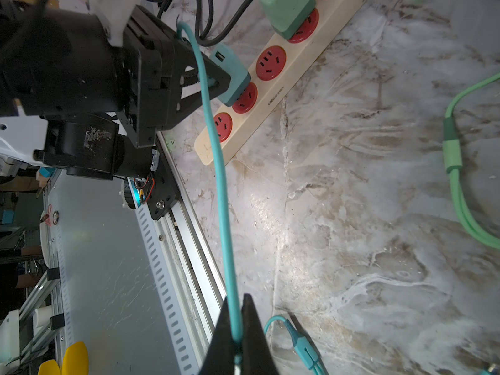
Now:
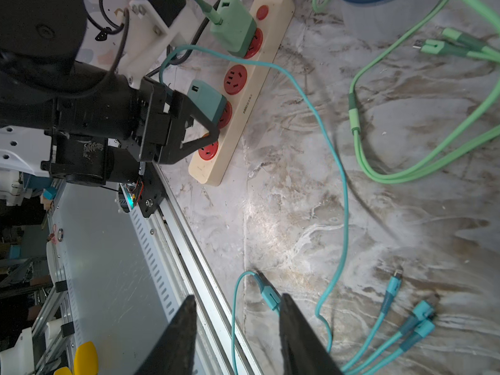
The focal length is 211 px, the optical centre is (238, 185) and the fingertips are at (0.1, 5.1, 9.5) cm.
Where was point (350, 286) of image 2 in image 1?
[418, 362]
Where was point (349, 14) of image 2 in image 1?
[464, 14]
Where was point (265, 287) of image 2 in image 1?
[299, 339]
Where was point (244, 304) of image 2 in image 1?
[269, 348]
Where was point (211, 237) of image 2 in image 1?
[233, 259]
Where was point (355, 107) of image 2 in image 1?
[455, 137]
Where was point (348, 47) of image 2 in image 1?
[448, 55]
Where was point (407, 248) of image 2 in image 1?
out of view
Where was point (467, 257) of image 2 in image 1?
out of view
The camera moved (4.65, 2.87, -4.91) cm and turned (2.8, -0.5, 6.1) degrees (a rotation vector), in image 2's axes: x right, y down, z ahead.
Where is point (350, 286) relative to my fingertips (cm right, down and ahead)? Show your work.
In image 1: (418, 362)
Lens distortion: small
With the camera's turn undone = (418, 362) rotated by (-2.8, 0.5, -6.1) degrees = (448, 360)
Disparity in x = 448 − 350 = 98 px
Pixels from centre = 448 − 238 = 210 px
Depth = (focal length × move right − pixels from centre × move ahead) ÷ disparity = (211 × 4.65 − 210 × (-4.91)) ÷ 98 = (981.15 − (-1031.1)) ÷ 98 = 2012.25 ÷ 98 = 20.5 cm
Right of the camera ≈ 10.9 cm
Down from the camera ≈ 9.2 cm
Offset = (right, down, depth) − fingertips = (10.9, 9.2, 20.5) − (0.1, 5.1, 9.5) = (10.8, 4.1, 11.0) cm
Is that point where the fingertips would close? no
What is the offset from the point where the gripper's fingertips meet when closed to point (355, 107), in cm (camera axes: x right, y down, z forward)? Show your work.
In image 1: (455, 137)
Lens distortion: small
With the camera's turn undone = (455, 137) rotated by (-2.8, 0.5, -6.1) degrees = (450, 125)
Disparity in x = 450 − 355 = 95 px
Pixels from centre = 450 − 238 = 212 px
Depth = (focal length × move right − pixels from centre × move ahead) ÷ disparity = (211 × 4.65 − 212 × (-4.91)) ÷ 95 = (981.15 − (-1040.92)) ÷ 95 = 2022.07 ÷ 95 = 21.3 cm
Right of the camera ≈ 11.8 cm
Down from the camera ≈ -7.4 cm
Offset = (right, down, depth) − fingertips = (11.8, -7.4, 21.3) − (0.1, 5.1, 9.5) = (11.7, -12.5, 11.8) cm
Is that point where the fingertips would close? no
